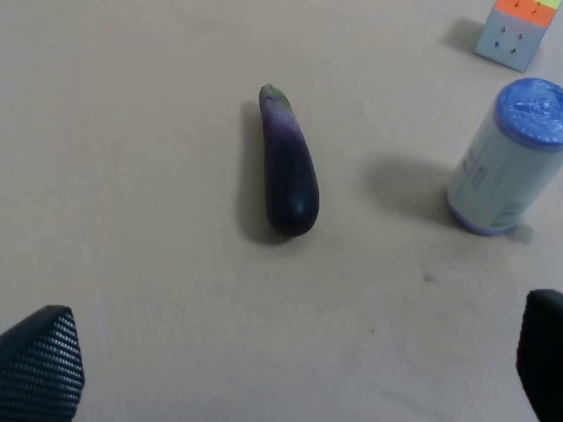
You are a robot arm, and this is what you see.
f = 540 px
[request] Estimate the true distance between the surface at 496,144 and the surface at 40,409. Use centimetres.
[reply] 34.3 centimetres
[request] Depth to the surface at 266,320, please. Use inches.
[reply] 15.2 inches
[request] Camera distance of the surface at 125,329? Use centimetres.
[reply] 37.7 centimetres
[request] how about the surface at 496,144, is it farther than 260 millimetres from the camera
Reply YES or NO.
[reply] YES
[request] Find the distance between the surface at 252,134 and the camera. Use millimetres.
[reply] 488 millimetres
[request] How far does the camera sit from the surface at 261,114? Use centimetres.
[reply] 47.7 centimetres
